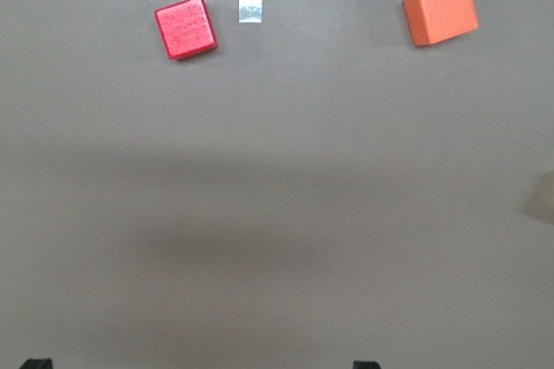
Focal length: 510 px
Q1. Using clock directions with 12 straight ahead, is the red block at 184,24 nearer 9 o'clock or 3 o'clock for someone in front of the camera facing it?
Options: 3 o'clock | 9 o'clock
A1. 3 o'clock

Q2. If a push sent the red block at 184,24 sliding toward the orange cube at 439,12, which direction would it head from the camera's viewpoint, right or left?
Options: right | left
A2. right

